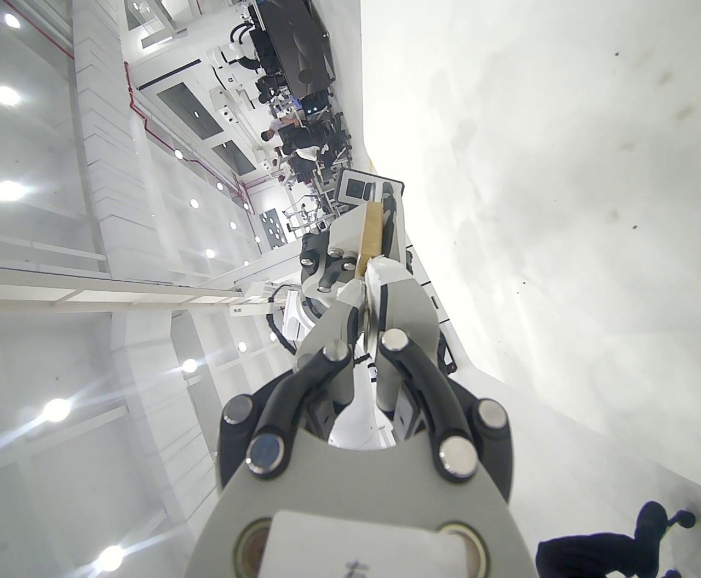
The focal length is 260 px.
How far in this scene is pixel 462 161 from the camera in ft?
0.931

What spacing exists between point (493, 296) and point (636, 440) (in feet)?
0.629

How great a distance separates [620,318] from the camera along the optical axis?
6.82 inches

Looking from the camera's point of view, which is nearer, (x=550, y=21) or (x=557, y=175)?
(x=550, y=21)

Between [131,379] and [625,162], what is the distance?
3.607 m

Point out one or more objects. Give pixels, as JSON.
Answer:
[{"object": "key", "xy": [371, 327]}]

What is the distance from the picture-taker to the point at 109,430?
2248 millimetres

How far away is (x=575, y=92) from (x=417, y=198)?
329 mm

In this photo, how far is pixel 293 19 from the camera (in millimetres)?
3065

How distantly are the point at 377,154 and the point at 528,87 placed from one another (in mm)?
447

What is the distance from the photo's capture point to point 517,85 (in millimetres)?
175

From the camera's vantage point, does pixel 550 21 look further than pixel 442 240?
No

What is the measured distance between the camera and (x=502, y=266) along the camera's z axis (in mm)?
295

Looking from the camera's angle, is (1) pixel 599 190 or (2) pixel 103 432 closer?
(1) pixel 599 190

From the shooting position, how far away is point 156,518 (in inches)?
90.68

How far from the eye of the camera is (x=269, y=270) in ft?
16.275

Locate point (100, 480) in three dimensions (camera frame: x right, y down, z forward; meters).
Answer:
(-2.185, 1.700, 2.011)

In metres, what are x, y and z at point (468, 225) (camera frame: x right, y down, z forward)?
(0.145, -0.072, 0.332)
